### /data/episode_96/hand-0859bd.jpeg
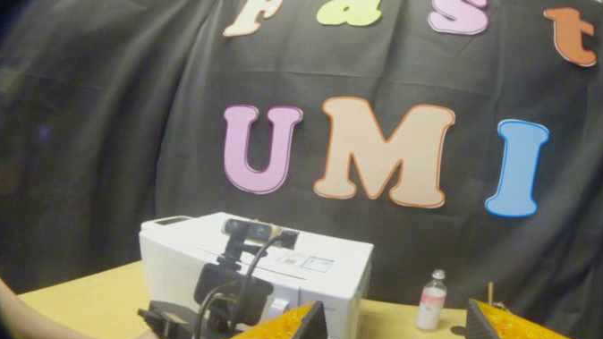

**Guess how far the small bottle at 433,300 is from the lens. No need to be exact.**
around 22 inches

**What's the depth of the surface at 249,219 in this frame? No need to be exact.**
around 35 inches

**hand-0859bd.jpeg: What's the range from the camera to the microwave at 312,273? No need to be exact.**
around 17 inches

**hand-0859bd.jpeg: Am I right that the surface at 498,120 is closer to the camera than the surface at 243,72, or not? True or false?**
true

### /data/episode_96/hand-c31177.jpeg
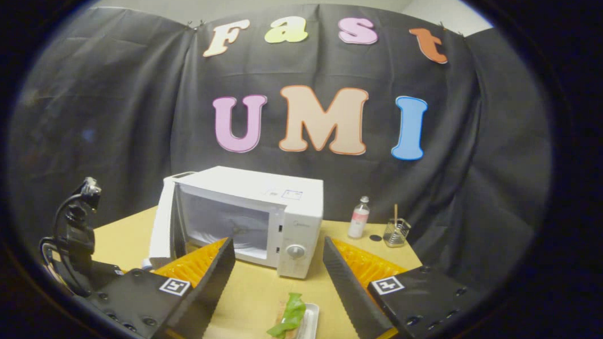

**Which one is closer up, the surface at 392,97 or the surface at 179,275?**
the surface at 179,275

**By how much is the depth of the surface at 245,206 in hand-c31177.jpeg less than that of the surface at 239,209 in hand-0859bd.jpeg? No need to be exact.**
19 inches

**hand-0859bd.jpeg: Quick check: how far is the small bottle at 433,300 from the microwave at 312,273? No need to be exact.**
around 14 inches

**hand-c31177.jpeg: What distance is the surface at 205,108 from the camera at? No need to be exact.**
around 30 inches

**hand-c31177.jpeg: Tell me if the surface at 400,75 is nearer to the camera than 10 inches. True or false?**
false

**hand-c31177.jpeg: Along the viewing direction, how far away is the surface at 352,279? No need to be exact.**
around 3 inches

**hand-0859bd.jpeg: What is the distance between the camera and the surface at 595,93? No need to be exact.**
around 18 inches

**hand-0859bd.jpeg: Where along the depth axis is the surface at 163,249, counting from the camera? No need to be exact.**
around 19 inches

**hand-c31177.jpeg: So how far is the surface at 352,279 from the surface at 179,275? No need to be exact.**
around 4 inches

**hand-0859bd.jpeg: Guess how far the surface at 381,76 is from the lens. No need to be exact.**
around 28 inches

